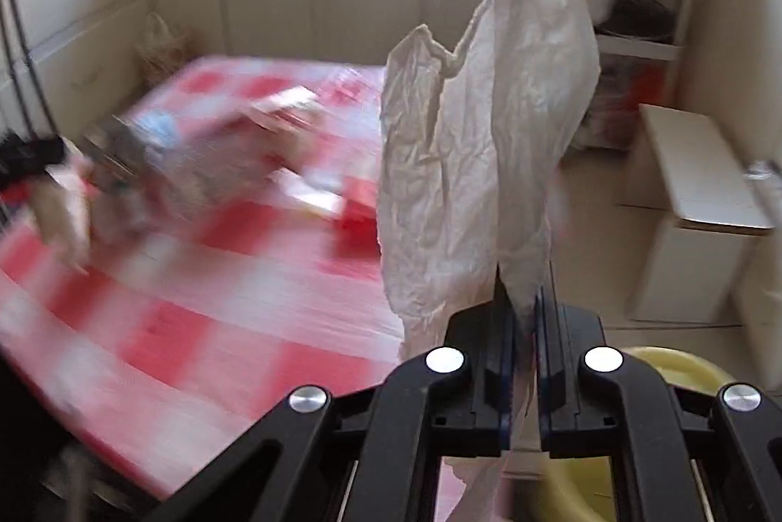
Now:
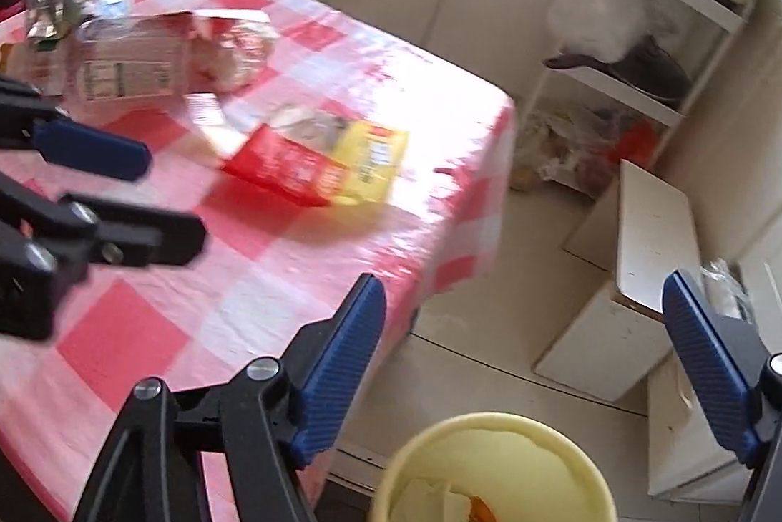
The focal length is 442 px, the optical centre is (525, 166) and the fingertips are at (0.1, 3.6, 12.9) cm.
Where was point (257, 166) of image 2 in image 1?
[370, 211]
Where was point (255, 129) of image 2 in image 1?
[345, 185]
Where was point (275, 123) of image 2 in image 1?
[359, 174]
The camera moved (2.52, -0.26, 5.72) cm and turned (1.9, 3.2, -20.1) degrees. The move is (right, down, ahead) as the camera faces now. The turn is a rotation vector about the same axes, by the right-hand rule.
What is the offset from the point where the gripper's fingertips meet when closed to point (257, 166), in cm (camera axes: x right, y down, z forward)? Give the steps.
Match in image 1: (370, 211)
Lens distortion: too large to triangulate
Estimated depth ≈ 22.3 cm
Right of the camera ≈ -15.6 cm
Down from the camera ≈ 0.0 cm
From the fingertips = (right, down, depth) − fingertips = (-15.6, 0.0, 22.3) − (0.1, 3.6, 12.9) = (-15.7, -3.6, 9.4) cm
Is that point where the fingertips would close? no
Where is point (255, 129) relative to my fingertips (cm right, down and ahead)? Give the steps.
Match in image 1: (345, 185)
Lens distortion: too large to triangulate
Estimated depth ≈ 24.6 cm
Right of the camera ≈ -17.4 cm
Down from the camera ≈ -2.4 cm
From the fingertips = (right, down, depth) − fingertips = (-17.4, -2.4, 24.6) − (0.1, 3.6, 12.9) = (-17.5, -6.0, 11.7) cm
Is that point where the fingertips would close? no
